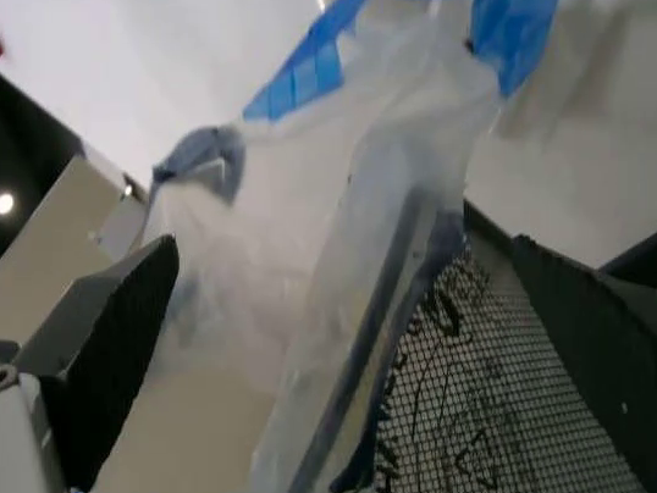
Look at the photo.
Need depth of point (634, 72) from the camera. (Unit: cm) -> Estimated at 38.1 cm.
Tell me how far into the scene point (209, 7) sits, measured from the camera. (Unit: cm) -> The depth is 57.8 cm.
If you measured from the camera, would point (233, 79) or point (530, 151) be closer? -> Point (530, 151), I think.
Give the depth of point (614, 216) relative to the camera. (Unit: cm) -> Somewhere near 49.0 cm.
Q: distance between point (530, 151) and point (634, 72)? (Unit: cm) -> Best guess: 11.9 cm.
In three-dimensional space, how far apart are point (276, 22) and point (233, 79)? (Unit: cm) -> 13.8 cm
